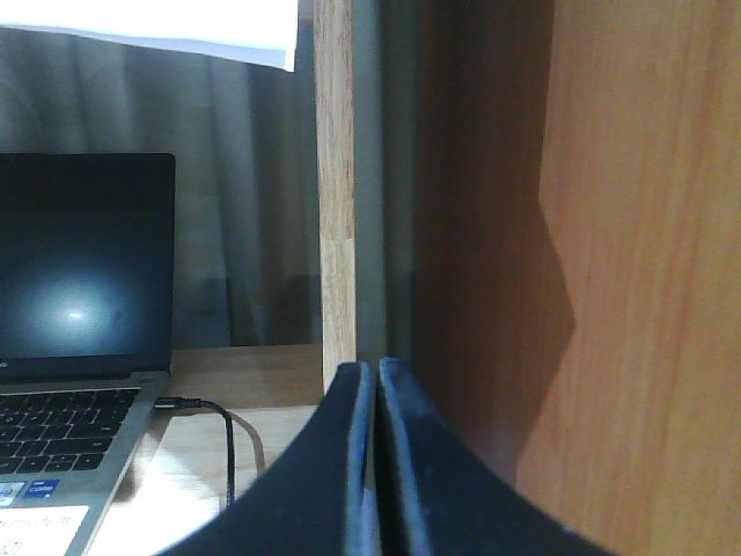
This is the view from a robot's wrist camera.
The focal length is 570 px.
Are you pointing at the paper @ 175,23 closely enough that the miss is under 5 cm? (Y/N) N
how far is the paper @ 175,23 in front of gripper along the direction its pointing 11.4 cm
